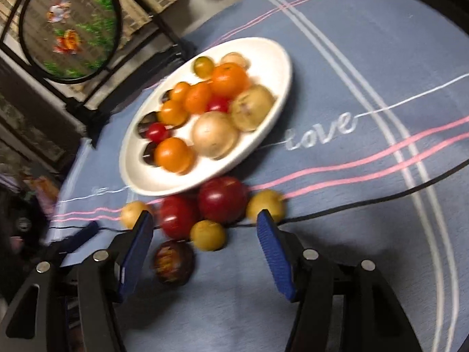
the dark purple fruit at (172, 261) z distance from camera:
0.16 m.
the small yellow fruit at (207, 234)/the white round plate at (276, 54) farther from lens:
The white round plate.
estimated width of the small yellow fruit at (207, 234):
0.03 m.
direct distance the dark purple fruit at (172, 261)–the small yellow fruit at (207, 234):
0.04 m.
